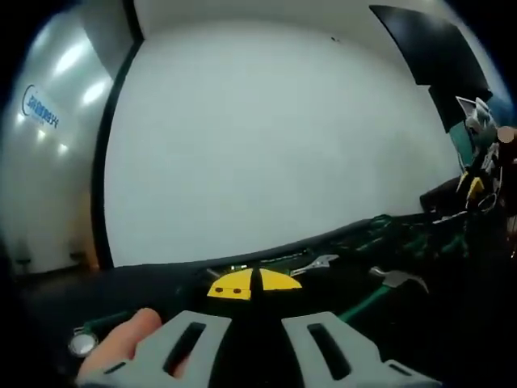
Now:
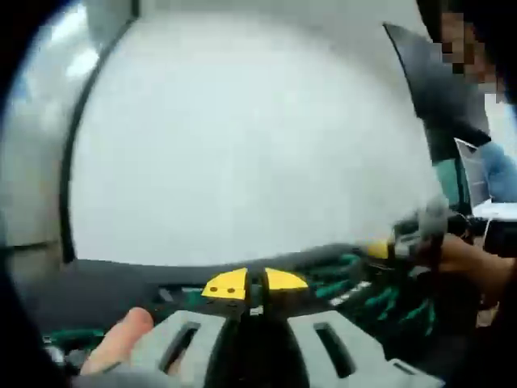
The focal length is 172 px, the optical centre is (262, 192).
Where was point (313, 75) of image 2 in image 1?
[318, 66]
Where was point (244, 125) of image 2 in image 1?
[265, 120]
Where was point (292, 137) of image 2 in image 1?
[310, 124]
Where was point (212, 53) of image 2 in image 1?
[220, 60]
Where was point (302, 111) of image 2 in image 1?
[315, 101]
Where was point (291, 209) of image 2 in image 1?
[320, 191]
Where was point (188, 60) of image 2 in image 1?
[200, 69]
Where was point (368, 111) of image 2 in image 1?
[376, 91]
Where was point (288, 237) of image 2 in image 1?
[321, 217]
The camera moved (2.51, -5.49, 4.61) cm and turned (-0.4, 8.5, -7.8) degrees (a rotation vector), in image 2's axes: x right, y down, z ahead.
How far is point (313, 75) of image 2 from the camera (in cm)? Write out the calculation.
Same point in image 1: (318, 66)
Lens distortion: too large to triangulate
Depth by eye ≈ 84.5 cm
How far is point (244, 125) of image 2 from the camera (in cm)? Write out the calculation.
Same point in image 1: (265, 120)
Lens distortion: too large to triangulate
Depth by eye ≈ 67.1 cm
